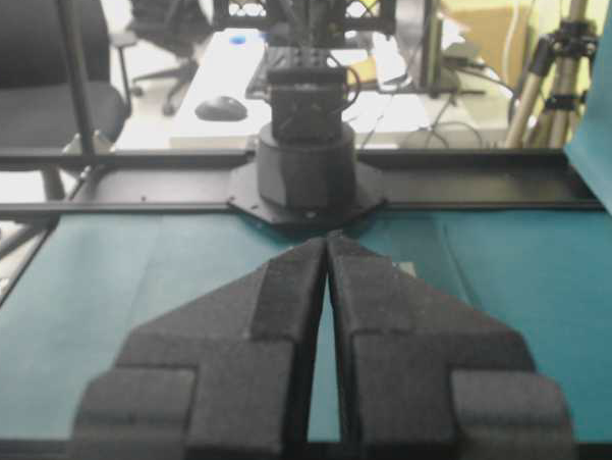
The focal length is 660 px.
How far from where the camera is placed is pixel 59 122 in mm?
2004

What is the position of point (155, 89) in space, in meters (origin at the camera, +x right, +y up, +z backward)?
(-0.748, 0.698, -3.296)

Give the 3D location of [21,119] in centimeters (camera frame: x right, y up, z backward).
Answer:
(-86.7, 33.6, -202.4)

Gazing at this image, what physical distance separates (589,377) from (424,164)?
43.6 cm

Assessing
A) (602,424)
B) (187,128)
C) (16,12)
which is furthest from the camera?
(16,12)

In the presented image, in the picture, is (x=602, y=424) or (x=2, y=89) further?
(x=2, y=89)

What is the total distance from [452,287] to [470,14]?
5.909 feet

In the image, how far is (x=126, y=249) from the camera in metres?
0.72

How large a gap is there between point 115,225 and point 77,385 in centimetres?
26.4

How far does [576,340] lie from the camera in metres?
0.59

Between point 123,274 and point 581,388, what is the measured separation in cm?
44.3

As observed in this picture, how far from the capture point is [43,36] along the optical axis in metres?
2.20

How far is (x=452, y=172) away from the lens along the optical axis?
0.91 m

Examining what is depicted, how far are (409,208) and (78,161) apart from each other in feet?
1.46

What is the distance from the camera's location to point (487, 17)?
2247 mm

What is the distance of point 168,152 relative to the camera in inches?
35.95

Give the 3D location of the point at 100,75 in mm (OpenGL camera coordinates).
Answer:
(-692, 517, -2233)

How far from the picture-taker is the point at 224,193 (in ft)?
2.77

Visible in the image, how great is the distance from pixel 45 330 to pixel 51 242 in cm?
16.2

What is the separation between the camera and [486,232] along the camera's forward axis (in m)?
0.76

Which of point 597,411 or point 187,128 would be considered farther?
point 187,128

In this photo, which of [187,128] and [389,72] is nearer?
[187,128]

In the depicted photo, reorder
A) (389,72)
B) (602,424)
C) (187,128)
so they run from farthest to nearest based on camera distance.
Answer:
(389,72), (187,128), (602,424)
